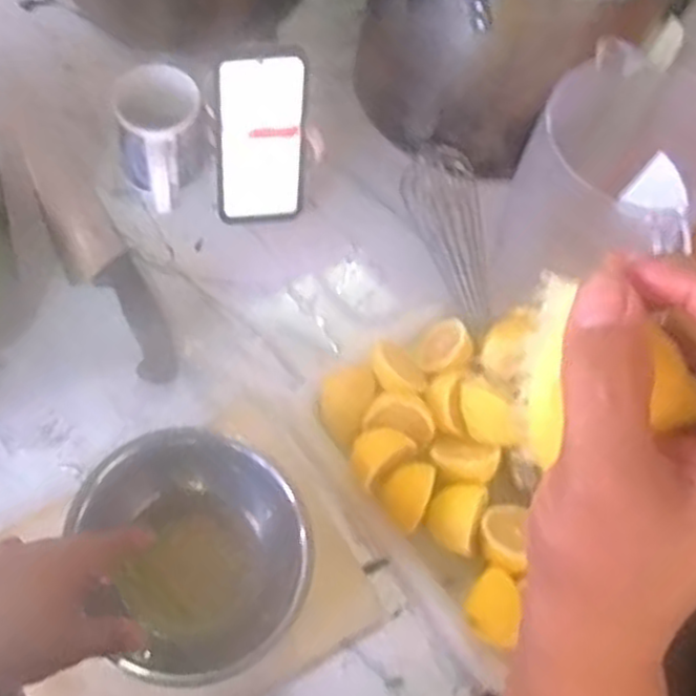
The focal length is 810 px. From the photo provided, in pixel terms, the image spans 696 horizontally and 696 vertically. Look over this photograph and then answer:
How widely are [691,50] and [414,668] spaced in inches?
19.95

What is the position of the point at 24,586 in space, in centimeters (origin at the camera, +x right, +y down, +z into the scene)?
(-17.7, 13.0, 42.4)

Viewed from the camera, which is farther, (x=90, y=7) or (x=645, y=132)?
(x=90, y=7)

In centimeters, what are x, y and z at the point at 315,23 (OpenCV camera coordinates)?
(-3.8, -36.1, 88.7)

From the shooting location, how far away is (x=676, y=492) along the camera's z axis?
0.735 ft

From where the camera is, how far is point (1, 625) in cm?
40.5

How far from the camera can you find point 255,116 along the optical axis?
0.690 metres

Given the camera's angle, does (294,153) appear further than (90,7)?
No

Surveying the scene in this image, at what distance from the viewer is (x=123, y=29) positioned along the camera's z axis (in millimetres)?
850

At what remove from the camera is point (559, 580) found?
0.797 ft

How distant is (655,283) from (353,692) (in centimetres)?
47.8

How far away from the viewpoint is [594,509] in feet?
0.731

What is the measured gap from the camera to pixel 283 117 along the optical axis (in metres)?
0.694

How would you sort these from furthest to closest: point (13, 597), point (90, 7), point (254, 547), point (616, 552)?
1. point (90, 7)
2. point (254, 547)
3. point (13, 597)
4. point (616, 552)

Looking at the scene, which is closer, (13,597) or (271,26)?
(13,597)

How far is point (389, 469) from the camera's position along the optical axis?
0.639 meters

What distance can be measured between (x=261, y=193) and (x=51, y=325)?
22.9 cm

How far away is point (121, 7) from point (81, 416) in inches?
17.72

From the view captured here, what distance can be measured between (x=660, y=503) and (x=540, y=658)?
0.074m

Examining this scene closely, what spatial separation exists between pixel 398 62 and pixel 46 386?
447 millimetres

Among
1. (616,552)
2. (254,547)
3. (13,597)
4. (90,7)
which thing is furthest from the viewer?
(90,7)

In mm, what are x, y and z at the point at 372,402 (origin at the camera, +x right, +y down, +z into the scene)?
(17, 44, 673)

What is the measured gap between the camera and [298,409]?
0.685 meters
